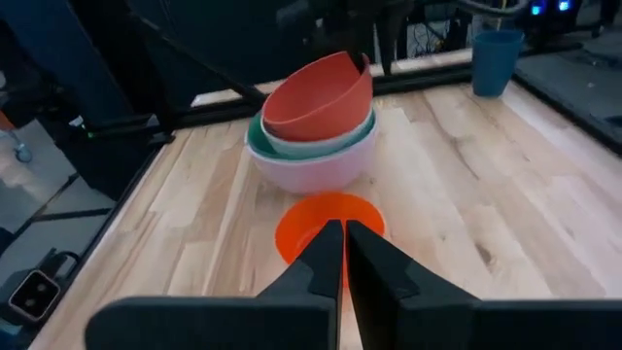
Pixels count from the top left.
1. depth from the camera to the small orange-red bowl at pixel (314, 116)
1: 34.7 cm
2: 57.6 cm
1: 34.7 cm
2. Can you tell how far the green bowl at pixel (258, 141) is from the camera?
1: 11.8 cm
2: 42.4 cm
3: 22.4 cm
2: 42.4 cm
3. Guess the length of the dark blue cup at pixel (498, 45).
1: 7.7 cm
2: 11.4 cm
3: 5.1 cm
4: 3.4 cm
2: 11.4 cm
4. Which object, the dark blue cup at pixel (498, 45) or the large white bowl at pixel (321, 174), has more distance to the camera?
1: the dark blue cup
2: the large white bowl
1: the dark blue cup
